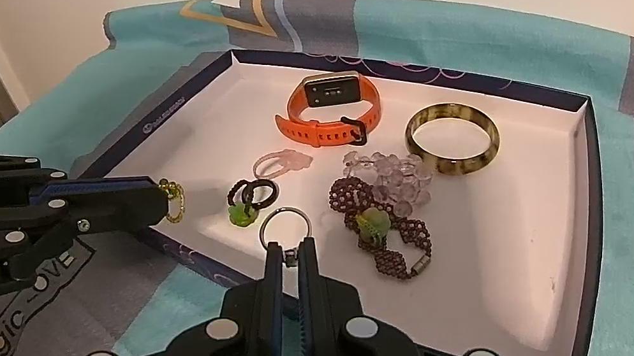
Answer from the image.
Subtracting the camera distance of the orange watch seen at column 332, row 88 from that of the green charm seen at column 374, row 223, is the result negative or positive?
Negative
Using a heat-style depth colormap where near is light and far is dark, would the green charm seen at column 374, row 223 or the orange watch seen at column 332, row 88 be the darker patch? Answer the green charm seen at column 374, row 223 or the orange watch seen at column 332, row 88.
The orange watch
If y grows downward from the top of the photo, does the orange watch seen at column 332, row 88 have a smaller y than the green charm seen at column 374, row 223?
Yes
